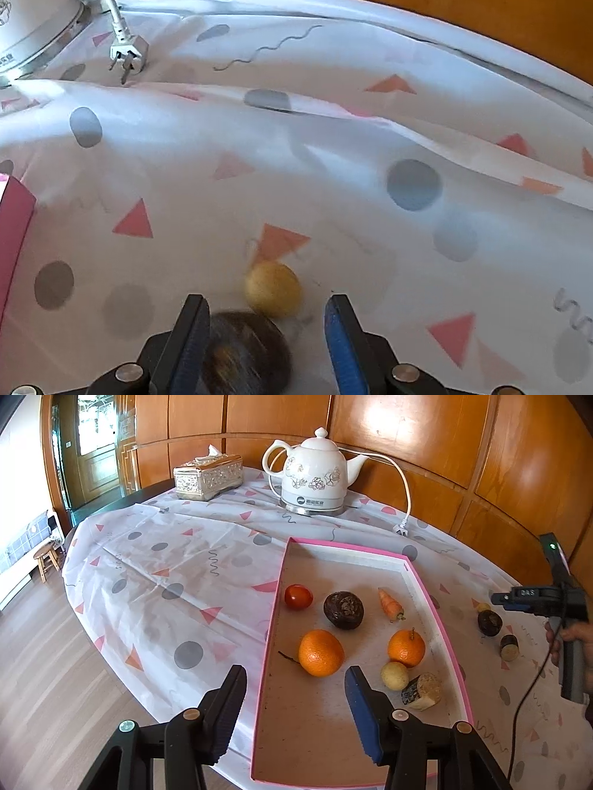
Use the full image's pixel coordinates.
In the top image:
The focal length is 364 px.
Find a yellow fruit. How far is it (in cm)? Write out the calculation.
Position in the image: (273, 289)
Edges: (243, 289), (302, 289)
Apparent span = 302 − 243 = 59 px
Physical span ≈ 2.6 cm
Distance from the camera = focal length × physical span / apparent span = 364 × 2.6 / 59 = 16.0 cm
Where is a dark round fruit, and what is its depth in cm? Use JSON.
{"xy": [245, 362], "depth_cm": 13.5}
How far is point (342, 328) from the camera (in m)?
0.096
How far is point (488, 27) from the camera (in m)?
0.215
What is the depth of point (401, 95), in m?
0.225
